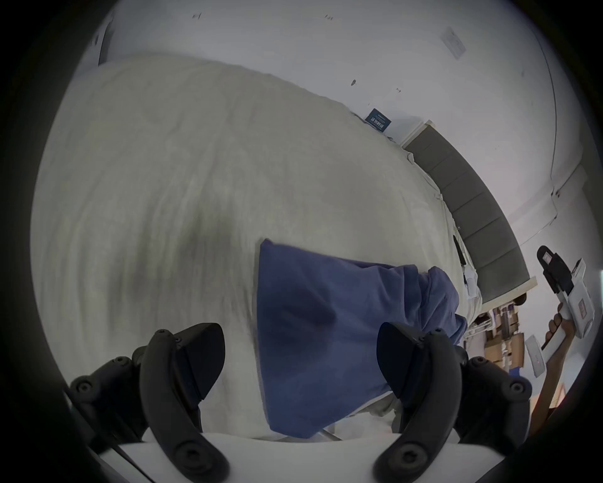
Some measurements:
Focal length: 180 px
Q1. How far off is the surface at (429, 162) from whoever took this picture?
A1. 0.858 m.

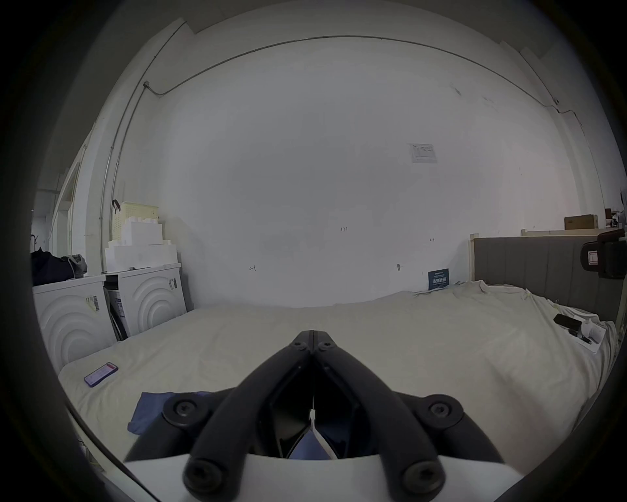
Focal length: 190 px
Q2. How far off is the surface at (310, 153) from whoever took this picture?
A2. 1.165 m.

